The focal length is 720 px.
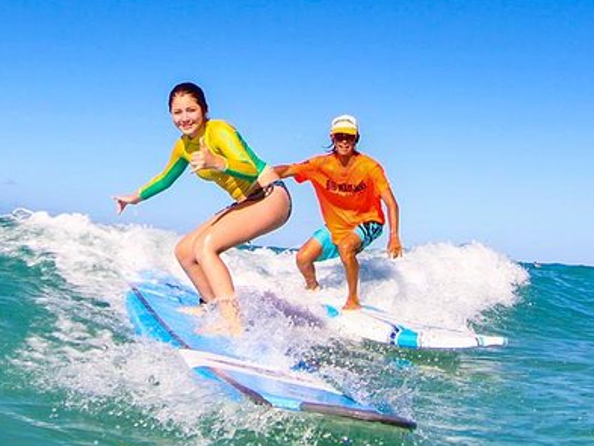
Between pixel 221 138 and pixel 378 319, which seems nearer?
pixel 221 138

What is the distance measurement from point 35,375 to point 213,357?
1.24 m

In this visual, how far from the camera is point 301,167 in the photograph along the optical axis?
838 centimetres

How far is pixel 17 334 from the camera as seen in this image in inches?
239

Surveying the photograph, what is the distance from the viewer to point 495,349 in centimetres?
789

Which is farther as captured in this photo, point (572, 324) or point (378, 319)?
point (572, 324)

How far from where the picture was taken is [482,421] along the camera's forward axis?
479cm

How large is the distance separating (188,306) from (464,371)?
2.68m

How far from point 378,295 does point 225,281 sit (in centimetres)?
506

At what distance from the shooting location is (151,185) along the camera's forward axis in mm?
6576

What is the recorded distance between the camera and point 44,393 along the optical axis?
14.8 feet

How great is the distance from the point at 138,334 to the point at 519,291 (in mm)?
8151

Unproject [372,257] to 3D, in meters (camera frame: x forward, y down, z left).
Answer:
(11.92, 0.58, -1.25)

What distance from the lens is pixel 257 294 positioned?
8.02m

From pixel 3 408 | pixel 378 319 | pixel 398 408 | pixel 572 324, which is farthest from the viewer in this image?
pixel 572 324

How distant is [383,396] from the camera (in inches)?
212

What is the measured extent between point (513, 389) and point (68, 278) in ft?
18.5

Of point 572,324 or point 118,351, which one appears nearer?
point 118,351

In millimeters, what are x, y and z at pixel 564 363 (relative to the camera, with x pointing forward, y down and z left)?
(7253, 1434, -2730)

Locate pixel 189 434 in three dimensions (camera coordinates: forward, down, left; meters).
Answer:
(4.05, 1.19, 0.60)

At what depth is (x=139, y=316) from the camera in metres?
6.51

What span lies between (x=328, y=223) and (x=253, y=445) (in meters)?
4.81

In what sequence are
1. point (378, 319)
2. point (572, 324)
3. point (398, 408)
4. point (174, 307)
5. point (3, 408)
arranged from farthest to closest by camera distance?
point (572, 324) > point (378, 319) > point (174, 307) > point (398, 408) > point (3, 408)
